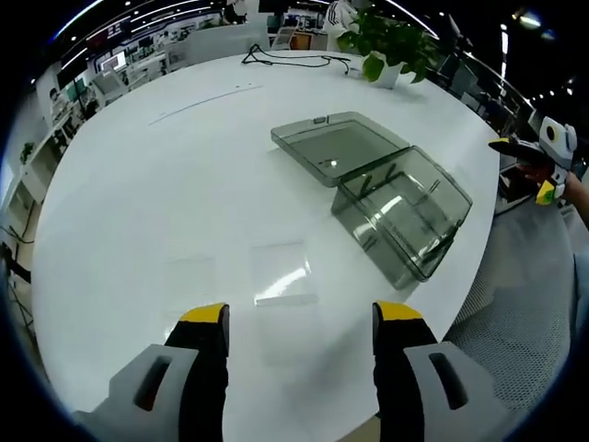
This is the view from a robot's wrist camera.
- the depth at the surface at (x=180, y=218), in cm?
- About 18.1 cm.
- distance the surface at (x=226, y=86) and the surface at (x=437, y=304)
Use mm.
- About 601 mm.
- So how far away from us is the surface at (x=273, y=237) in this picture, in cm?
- About 18.1 cm.
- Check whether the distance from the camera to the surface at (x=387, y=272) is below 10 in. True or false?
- True.
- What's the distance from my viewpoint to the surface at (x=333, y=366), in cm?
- About 12.2 cm.
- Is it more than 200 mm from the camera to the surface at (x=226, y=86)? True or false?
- True.
